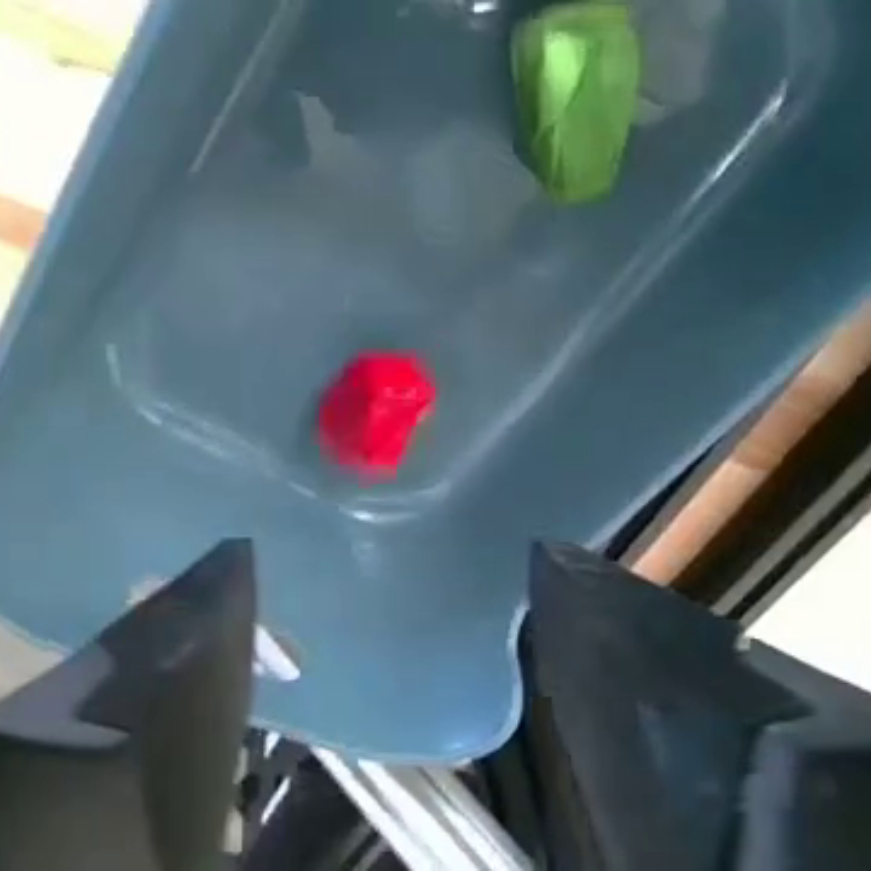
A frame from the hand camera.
<question>Which direction, left or right, in the image should the green pepper at x=577, y=90 be carried to place it onto the red pepper at x=376, y=405?</question>
<answer>left</answer>
<question>Which edge of the image, right or left, should be trimmed inward to remove the green pepper at x=577, y=90 while keeping the red pepper at x=376, y=405?</question>
<answer>right</answer>
<question>Treated as a south-up map, would the red pepper at x=376, y=405 lie to the north of the green pepper at x=577, y=90?</question>
<answer>yes</answer>
